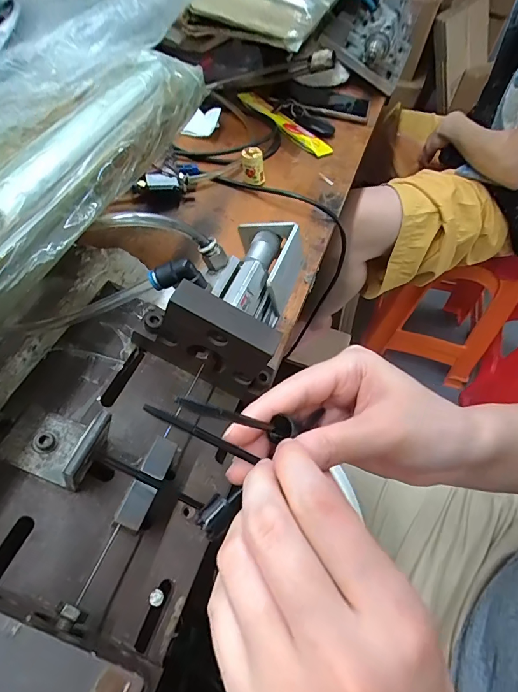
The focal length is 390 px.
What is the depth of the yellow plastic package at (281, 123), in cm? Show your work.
Endpoints: (239, 94), (328, 155)
Actual span ≈ 16.9 cm
Span in pixels = √((328 - 239)² + (155 - 94)²) = 108 px
Distance = focal length × actual span / span in pixels = 390 × 16.9 / 108 = 61.0 cm
